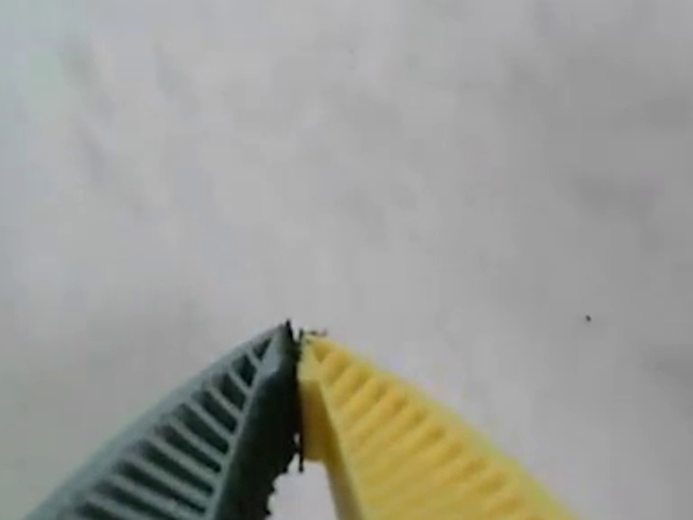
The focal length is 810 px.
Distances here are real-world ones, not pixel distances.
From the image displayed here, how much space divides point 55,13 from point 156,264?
0.072m

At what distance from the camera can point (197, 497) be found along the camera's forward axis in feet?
0.312

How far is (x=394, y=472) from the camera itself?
9.7cm

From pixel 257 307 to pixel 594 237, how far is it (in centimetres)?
7.2

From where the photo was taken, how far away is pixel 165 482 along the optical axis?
9.7 cm

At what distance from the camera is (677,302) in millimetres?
166

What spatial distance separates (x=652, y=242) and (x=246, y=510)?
0.350ft

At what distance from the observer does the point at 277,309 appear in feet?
0.567

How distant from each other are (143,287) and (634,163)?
4.29 inches

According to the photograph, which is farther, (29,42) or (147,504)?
(29,42)

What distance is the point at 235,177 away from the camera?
0.596 feet

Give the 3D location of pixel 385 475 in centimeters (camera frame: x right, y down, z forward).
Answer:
(0.5, 2.5, 9.7)

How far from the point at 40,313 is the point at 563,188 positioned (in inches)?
4.55

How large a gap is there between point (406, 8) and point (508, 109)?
3.5cm

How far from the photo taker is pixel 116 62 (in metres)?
0.193

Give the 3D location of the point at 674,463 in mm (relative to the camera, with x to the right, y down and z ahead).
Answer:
(62, 38, 158)

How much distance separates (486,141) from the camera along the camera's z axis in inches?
7.04

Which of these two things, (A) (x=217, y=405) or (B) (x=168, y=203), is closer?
(A) (x=217, y=405)

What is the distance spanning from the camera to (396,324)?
0.170 meters

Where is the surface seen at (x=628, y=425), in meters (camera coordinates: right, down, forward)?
(0.055, 0.032, 0.161)
